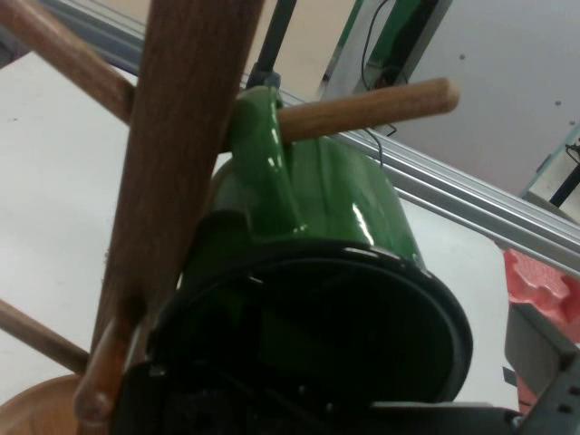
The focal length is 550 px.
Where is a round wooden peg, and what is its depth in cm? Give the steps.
Location: (372, 107)
Endpoints: (281, 127), (459, 91)
Apparent size = √((459 − 281)² + (127 − 91)²) = 182 px
Actual size ≈ 4.2 cm
Distance = focal length × actual size ÷ apparent size = 550 × 4.2 ÷ 182 = 12.7 cm
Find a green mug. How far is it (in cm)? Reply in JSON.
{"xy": [349, 204], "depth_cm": 15.6}
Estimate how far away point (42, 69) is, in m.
0.619
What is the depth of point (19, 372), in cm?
36.0
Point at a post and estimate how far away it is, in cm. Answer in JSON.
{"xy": [181, 137], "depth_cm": 12.6}
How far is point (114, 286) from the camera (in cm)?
16.5
